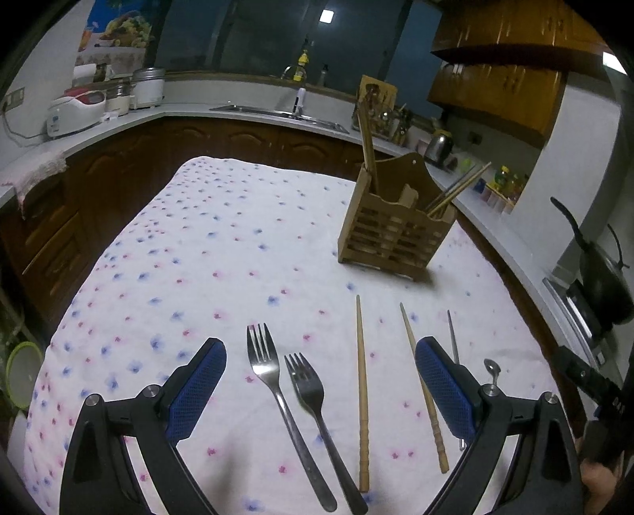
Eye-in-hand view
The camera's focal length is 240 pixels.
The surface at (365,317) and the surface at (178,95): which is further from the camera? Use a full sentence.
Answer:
As for the surface at (365,317) and the surface at (178,95), the farther away is the surface at (178,95).
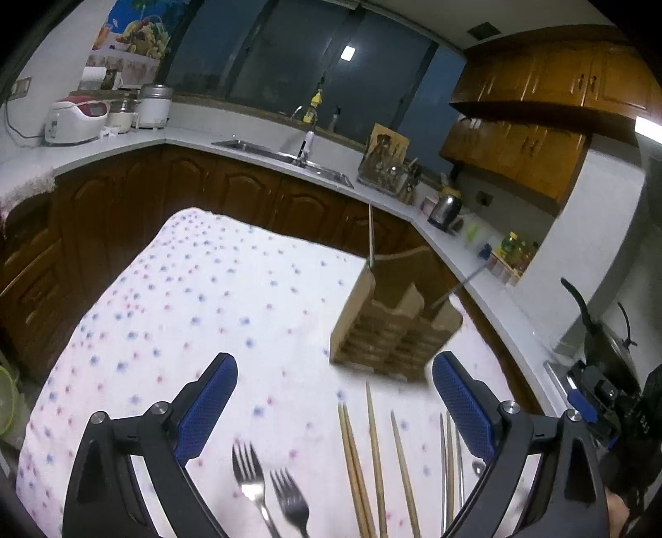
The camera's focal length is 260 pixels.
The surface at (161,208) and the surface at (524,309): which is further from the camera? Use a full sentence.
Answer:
As for the surface at (161,208) and the surface at (524,309), the farther away is the surface at (161,208).
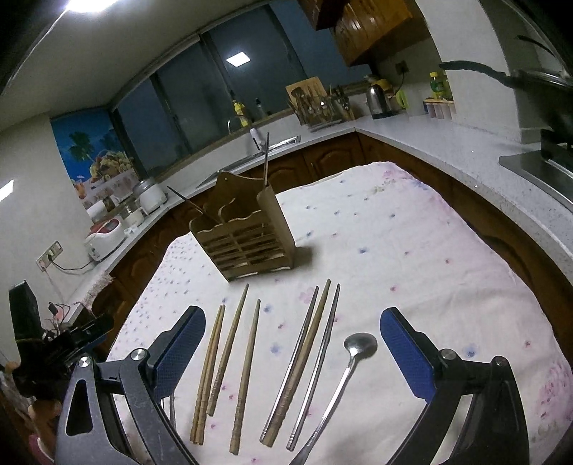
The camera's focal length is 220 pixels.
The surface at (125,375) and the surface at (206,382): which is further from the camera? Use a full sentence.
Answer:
As for the surface at (125,375) and the surface at (206,382), the farther away is the surface at (206,382).
